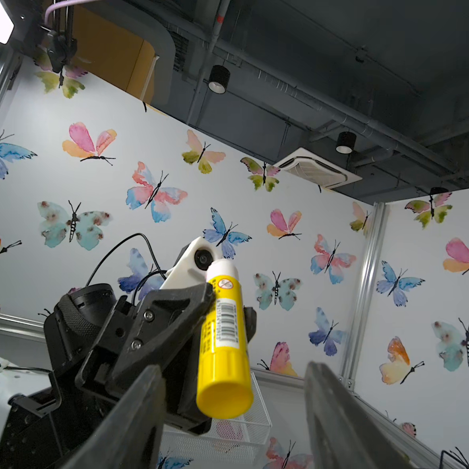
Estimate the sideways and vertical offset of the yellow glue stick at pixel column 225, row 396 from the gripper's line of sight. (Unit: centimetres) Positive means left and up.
0.2, -2.3

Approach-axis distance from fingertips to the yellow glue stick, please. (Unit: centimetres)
1.1

